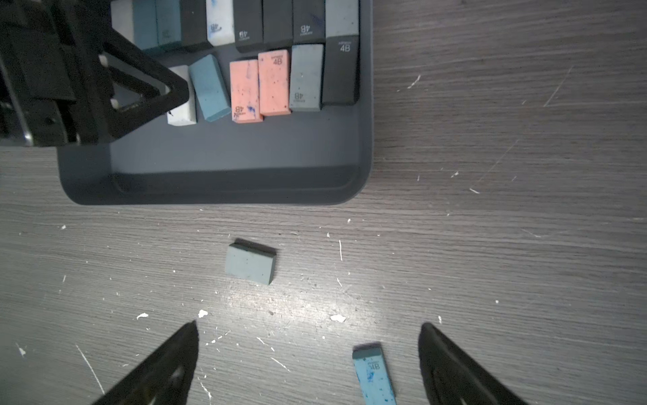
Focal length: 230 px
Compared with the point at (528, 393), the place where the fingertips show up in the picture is higher.
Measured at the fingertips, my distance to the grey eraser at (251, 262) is 4.9 inches.
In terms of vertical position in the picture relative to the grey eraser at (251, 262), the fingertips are further down.
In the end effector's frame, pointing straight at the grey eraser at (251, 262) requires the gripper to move down.
